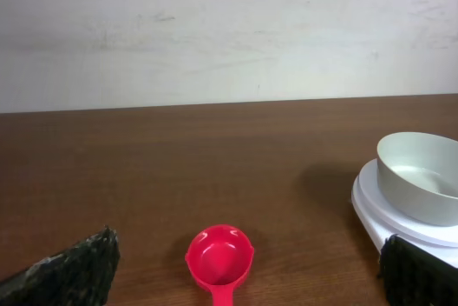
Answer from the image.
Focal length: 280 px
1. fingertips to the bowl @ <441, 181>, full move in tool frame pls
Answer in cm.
right: 21.8; down: 10.3; forward: 20.6
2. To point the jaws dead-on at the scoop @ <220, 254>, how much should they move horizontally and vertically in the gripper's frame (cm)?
left: 3.2; down: 13.8
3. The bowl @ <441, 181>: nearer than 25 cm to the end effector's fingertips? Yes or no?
no
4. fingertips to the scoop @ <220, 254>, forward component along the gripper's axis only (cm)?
13.0
